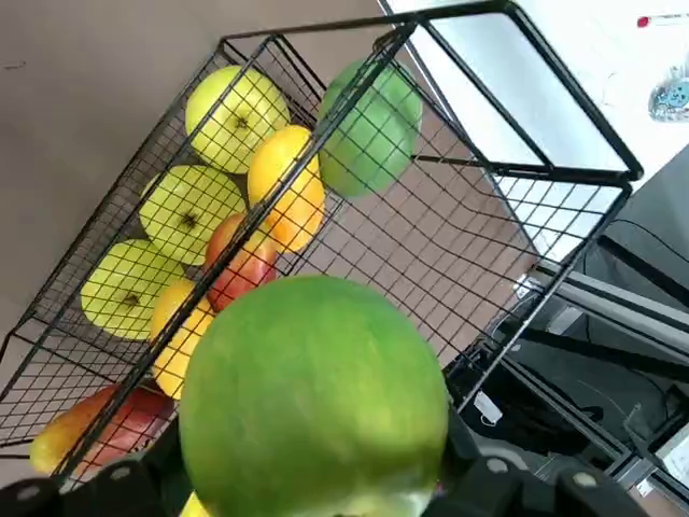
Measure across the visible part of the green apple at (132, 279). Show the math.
Real size ≈ 10.2 cm
Edge pixels: (105, 329), (152, 245)
Size in pixels = √((152 - 105)² + (329 - 245)²) = 96 px
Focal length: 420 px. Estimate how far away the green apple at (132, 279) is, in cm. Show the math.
Distance = focal length · real size / size in pixels = 420 · 10.2 / 96 = 44.6 cm
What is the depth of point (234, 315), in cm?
11.7
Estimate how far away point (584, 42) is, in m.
0.62
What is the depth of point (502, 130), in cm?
61.2
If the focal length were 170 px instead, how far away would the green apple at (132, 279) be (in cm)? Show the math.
Distance = focal length · real size / size in pixels = 170 · 10.2 / 96 = 18.1 cm
